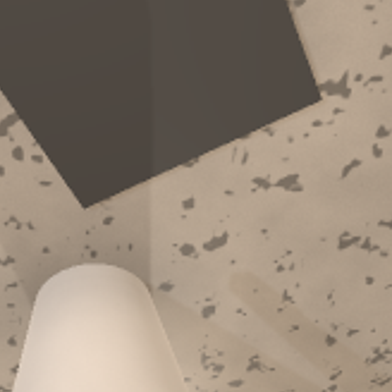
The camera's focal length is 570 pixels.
Give me the range from the camera to pixel (197, 61). Report lengths in cm.
Approximately 19.6 centimetres.
Give me the range from the camera to the tile at (142, 27). Report lengths in cm.
Approximately 18.5 centimetres.
Give me the range from the camera to the cup at (91, 371). Report lengths in cm.
Approximately 19.1 centimetres.
Give me the range from the camera to pixel (163, 185). Report lengths in cm.
Approximately 22.8 centimetres.
Give me the range from the camera to pixel (347, 158). Report lengths in cm.
Approximately 23.8 centimetres.
